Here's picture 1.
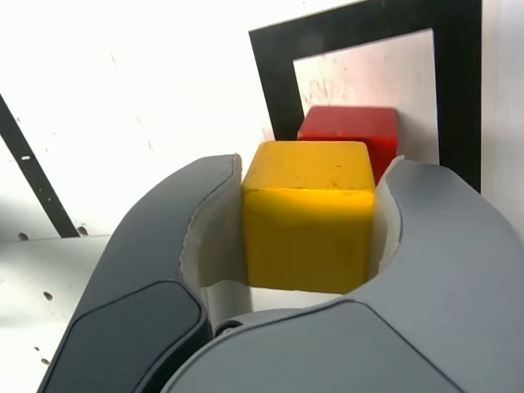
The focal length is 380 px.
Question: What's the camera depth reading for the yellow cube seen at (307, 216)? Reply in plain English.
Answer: It's about 4.4 in away.

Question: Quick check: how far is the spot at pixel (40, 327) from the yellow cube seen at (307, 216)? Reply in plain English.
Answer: approx 14.5 in

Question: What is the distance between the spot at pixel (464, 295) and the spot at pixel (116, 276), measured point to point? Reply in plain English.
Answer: That's roughly 2.5 in.

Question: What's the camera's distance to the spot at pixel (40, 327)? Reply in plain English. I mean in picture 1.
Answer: Somewhere near 14.5 in.

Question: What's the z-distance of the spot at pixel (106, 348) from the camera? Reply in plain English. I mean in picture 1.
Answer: I'd estimate 2.5 in.

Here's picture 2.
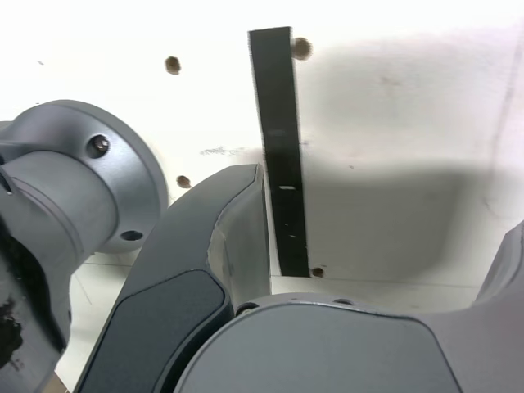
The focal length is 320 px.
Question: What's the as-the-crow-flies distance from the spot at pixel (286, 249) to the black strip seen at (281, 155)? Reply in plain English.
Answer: Straight line: 2.5 in.

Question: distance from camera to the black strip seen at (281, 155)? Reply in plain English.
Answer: It's roughly 6.8 in from the lens.

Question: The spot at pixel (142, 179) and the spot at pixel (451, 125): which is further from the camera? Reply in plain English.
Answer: Looks like the spot at pixel (142, 179).

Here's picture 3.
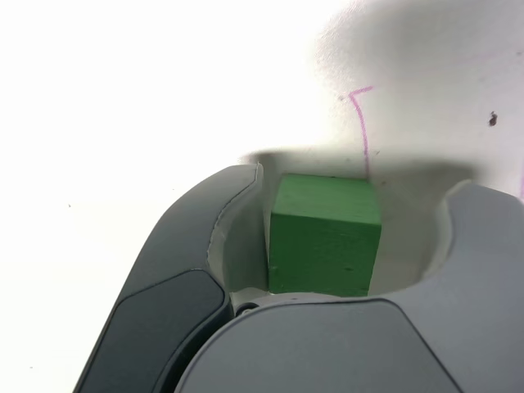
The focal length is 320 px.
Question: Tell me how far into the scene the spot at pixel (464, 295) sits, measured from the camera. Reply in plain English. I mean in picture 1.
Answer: Maybe 2.5 in.

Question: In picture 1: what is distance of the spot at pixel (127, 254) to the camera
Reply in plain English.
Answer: Somewhere near 3.2 in.

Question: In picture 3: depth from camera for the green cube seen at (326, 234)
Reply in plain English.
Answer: It's roughly 4.6 in from the lens.

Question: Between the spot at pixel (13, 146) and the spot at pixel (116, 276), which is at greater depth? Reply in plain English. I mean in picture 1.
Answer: It would be the spot at pixel (13, 146).

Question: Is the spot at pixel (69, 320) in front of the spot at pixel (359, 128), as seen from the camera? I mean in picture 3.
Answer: no

